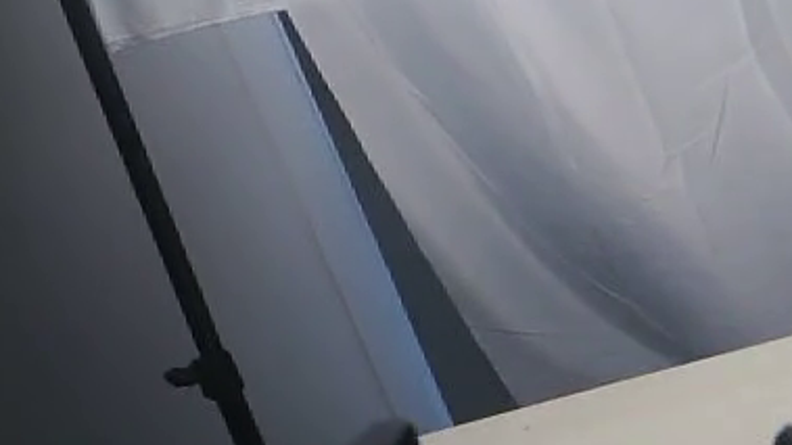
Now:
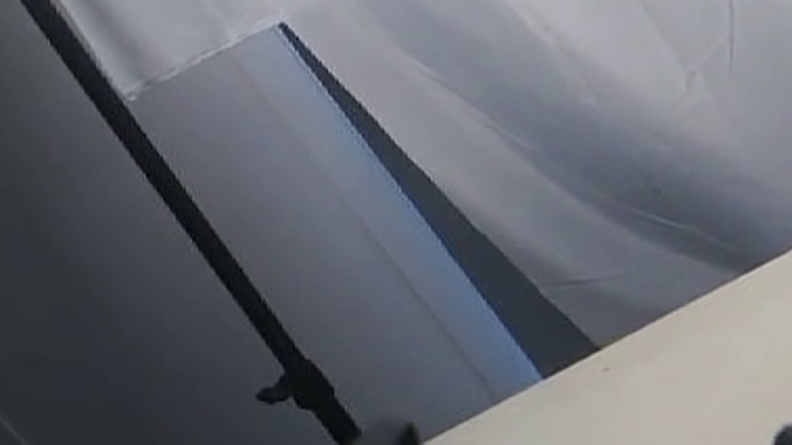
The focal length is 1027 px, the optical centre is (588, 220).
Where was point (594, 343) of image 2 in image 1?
[513, 397]
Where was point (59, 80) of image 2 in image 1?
[45, 13]
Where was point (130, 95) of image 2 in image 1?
[115, 44]
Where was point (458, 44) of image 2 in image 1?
[453, 75]
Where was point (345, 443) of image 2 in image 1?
[240, 440]
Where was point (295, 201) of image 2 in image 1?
[250, 187]
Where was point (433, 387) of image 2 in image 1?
[340, 403]
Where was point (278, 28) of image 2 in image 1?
[278, 14]
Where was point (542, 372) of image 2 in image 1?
[454, 415]
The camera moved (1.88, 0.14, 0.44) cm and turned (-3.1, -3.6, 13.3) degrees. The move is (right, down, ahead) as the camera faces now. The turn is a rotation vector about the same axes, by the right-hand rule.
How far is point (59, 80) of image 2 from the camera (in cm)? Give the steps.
In image 1: (45, 13)
Lens distortion: small
Without the rotation = (45, 13) rotated by (3.1, 3.6, -13.3) degrees = (82, 83)
Shift in x = 82 - 59 = 23 px
Pixels from centre = 82 - 588 = -506 px
Depth = (focal length · move right - pixels from centre · move ahead) / shift = (1027 · 1.88 - (-506) · 0.44) / 23 = (1930.76 - (-222.64)) / 23 = 2153.4 / 23 = 93.6 cm
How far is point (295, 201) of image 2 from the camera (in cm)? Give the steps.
In image 1: (250, 187)
Lens distortion: small
Without the rotation = (250, 187) rotated by (3.1, 3.6, -13.3) degrees = (314, 203)
Shift in x = 314 - 295 = 19 px
Pixels from centre = 314 - 588 = -274 px
Depth = (focal length · move right - pixels from centre · move ahead) / shift = (1027 · 1.88 - (-274) · 0.44) / 19 = (1930.76 - (-120.56)) / 19 = 2051.32 / 19 = 108.0 cm
